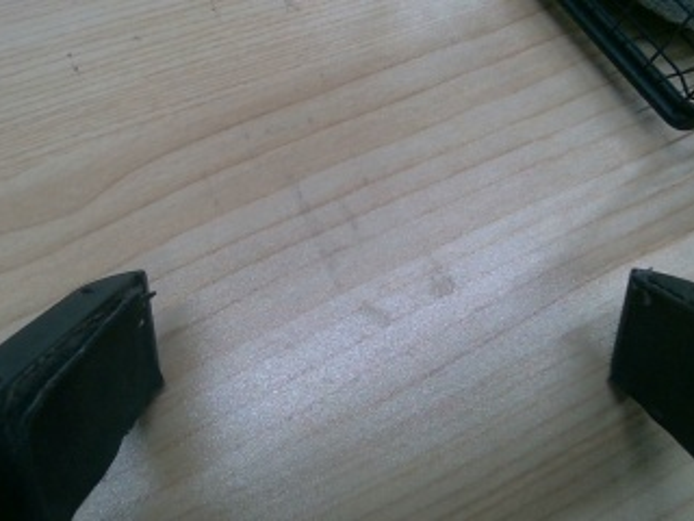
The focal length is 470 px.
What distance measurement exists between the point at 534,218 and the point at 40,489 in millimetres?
105

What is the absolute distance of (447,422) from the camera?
93mm

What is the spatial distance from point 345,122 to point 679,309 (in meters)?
0.082

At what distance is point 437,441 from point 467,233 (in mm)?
46

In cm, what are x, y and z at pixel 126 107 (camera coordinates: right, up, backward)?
(-5.8, 4.0, -12.1)

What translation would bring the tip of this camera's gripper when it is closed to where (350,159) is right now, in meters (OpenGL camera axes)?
(-0.006, 0.031, -0.003)

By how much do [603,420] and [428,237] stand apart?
0.051m

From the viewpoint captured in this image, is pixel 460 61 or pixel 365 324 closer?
pixel 365 324

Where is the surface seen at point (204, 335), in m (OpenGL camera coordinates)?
(-0.030, -0.016, -0.098)

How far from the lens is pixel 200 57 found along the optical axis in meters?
0.127

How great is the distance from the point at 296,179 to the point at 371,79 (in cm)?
3.7

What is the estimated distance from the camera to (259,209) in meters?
0.110

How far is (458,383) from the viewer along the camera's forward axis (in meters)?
0.096

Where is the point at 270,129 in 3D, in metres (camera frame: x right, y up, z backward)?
(-0.020, 0.033, -0.119)

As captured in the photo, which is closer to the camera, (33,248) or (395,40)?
(33,248)

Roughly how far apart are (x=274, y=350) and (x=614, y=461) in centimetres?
7.0

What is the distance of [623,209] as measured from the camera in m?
0.112

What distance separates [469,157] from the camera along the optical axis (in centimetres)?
11.7

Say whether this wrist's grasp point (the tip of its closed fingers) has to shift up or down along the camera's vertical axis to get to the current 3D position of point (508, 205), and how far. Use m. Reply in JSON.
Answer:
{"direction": "up", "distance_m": 0.020}

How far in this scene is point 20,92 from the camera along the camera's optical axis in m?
0.122

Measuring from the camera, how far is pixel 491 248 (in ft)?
0.353

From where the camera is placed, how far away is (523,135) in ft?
0.392

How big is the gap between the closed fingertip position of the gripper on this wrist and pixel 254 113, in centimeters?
5.5

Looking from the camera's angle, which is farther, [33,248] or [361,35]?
[361,35]

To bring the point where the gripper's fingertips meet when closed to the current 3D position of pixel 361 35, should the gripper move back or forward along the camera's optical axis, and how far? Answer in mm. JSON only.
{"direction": "forward", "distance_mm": 19}
